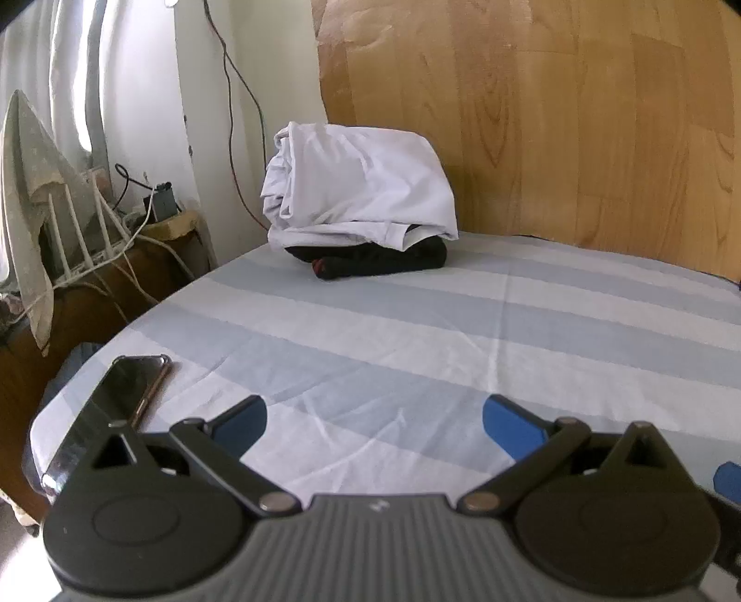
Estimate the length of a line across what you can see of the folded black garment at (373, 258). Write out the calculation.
Actual size ≈ 15.3 cm
Edges: (311, 263), (446, 253)
Size in pixels = sqrt((446 - 311)^2 + (263 - 253)^2) = 135 px
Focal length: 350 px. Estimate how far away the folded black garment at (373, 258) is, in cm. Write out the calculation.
Depth = focal length * actual size / size in pixels = 350 * 15.3 / 135 = 39.7 cm
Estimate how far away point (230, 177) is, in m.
0.597
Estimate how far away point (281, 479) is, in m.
0.174
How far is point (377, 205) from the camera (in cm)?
37.5
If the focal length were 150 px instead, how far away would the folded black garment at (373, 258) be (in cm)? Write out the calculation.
Depth = focal length * actual size / size in pixels = 150 * 15.3 / 135 = 17.0 cm
